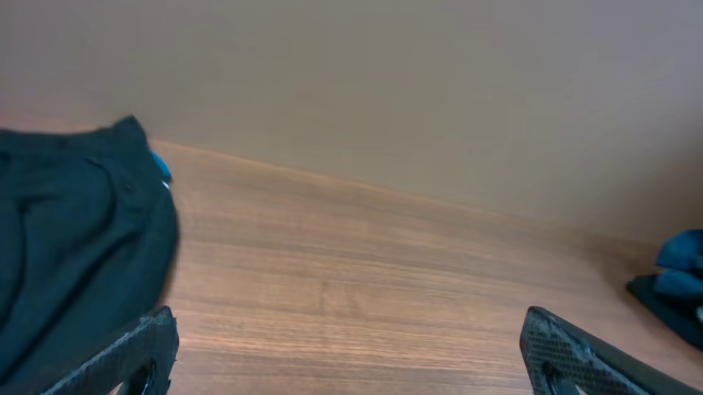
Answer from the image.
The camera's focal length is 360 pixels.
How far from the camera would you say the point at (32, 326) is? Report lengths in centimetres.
23.5
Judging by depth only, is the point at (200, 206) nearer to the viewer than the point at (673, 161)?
yes
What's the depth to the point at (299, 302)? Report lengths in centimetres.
35.4
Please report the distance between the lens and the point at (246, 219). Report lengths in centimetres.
44.9
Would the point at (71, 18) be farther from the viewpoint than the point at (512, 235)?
no
